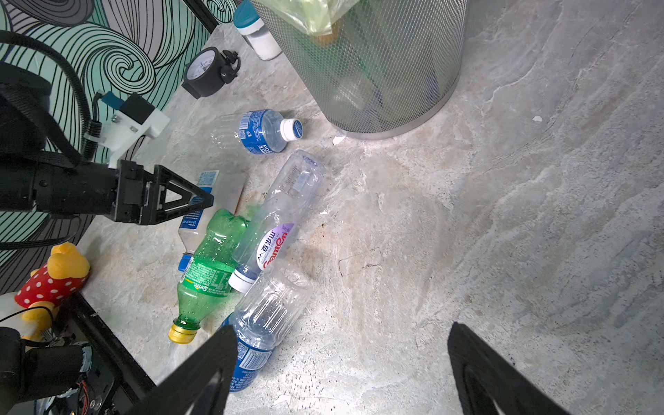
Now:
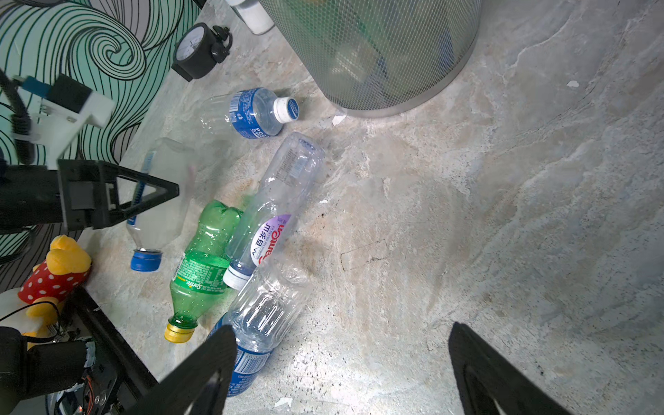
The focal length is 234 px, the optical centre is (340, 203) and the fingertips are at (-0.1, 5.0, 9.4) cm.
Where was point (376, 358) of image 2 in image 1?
[370, 355]
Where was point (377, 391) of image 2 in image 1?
[371, 386]
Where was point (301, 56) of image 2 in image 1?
[308, 85]
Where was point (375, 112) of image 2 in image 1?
[372, 135]
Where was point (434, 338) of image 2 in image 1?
[422, 335]
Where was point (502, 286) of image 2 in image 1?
[480, 289]
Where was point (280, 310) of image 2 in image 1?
[284, 308]
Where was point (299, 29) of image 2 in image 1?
[310, 65]
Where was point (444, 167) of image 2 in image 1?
[432, 185]
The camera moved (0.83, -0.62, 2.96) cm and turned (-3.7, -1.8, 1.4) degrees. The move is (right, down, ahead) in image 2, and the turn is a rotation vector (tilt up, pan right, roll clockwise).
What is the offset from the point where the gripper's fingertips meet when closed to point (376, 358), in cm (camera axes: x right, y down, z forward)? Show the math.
Match in image 1: (370, 355)
Lens distortion: small
With the camera's turn undone = (370, 355) rotated by (3.7, 1.8, -1.4) degrees = (380, 334)
Parallax in y = 334 - 358 = -24 px
Pixels from centre = 334 - 203 = 131 px
Depth = (focal length * move down - pixels from centre * move ahead) / parallax = (234 * (-0.62) - 131 * 2.96) / (-24) = (-145.08 - 387.76) / (-24) = -532.84 / (-24) = 22.2 cm
Right of the camera ~ 3.4 cm
Down from the camera ~ 13.8 cm
From the fingertips = (right, down, depth) - fingertips = (3.4, 13.8, 22.2) - (-0.1, 5.0, 9.4) = (3.5, 8.8, 12.8) cm
Is that point where the fingertips would close? no
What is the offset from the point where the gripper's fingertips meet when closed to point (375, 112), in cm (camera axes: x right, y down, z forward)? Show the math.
Match in image 1: (372, 135)
Lens distortion: small
With the camera's turn undone = (372, 135) rotated by (3.7, 1.8, -1.4) degrees = (378, 117)
Parallax in y = 117 - 112 = 5 px, too small to triangulate
Depth by eye ~ 28.7 cm
Right of the camera ~ 4.3 cm
Down from the camera ~ -10.4 cm
From the fingertips = (right, down, depth) - fingertips = (4.3, -10.4, 28.7) - (-0.1, 5.0, 9.4) = (4.4, -15.4, 19.3) cm
Is that point where the fingertips would close? no
